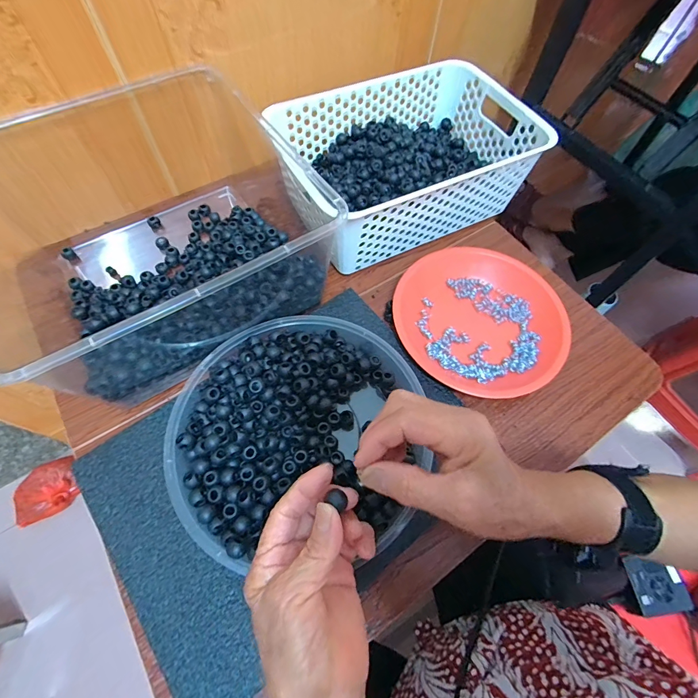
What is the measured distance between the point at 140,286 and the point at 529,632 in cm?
53.7

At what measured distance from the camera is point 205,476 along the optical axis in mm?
321

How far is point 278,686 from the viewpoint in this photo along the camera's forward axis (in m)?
0.194

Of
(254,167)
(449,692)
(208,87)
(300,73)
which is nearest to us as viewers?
(449,692)

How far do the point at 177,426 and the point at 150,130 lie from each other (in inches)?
14.31

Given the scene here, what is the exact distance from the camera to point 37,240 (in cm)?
47.0

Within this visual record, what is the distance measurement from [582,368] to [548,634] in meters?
0.268

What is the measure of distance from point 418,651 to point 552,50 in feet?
2.965

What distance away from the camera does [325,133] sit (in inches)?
19.24

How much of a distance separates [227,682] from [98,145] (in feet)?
1.796

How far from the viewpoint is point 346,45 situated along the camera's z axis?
19.44 inches

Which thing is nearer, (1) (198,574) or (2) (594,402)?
(1) (198,574)

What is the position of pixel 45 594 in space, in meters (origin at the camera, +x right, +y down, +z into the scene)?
(-0.631, 0.511, 0.760)

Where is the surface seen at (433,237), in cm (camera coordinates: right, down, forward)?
(11.3, -14.9, 48.7)

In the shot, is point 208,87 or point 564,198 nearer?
point 208,87

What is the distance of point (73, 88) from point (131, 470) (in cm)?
39.1

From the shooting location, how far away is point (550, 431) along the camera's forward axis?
38.6 cm

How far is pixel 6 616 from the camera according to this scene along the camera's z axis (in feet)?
2.363

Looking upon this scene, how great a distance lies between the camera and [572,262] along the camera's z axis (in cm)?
105.6

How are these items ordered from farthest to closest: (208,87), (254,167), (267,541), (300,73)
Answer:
(254,167), (300,73), (208,87), (267,541)

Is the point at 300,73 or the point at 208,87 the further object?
the point at 300,73

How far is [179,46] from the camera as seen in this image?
0.398 metres

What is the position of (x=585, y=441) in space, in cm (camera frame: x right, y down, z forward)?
(24.6, 9.6, 38.0)
